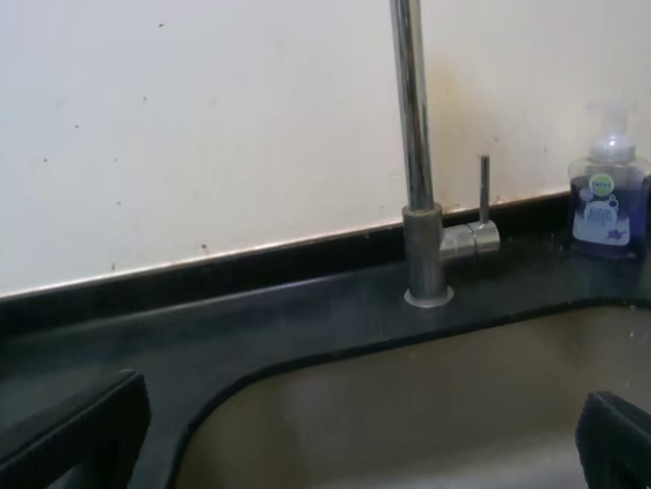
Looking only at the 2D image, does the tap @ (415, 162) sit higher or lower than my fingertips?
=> higher
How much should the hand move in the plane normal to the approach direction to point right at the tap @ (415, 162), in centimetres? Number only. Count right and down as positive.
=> 4, 4
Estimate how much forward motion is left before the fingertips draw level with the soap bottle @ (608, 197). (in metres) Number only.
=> 0.36
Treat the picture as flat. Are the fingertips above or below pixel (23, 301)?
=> below
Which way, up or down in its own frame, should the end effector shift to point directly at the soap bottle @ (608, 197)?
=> down
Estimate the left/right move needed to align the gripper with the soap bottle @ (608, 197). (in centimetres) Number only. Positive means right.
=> 25
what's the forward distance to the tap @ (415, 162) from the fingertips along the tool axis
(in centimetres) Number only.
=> 32
